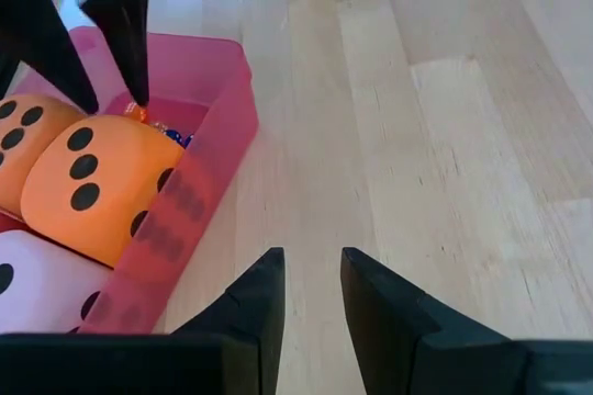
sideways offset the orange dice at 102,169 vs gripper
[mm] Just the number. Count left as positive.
105

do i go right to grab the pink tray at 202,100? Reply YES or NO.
NO.

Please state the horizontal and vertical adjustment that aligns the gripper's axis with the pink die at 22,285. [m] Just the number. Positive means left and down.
[0.135, 0.043]

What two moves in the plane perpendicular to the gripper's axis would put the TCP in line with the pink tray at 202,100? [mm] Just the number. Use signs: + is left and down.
[75, -32]

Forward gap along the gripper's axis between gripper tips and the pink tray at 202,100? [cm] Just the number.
22.4

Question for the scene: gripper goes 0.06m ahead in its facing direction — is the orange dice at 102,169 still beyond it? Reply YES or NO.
YES.

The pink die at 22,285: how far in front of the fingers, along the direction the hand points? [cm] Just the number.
5.1

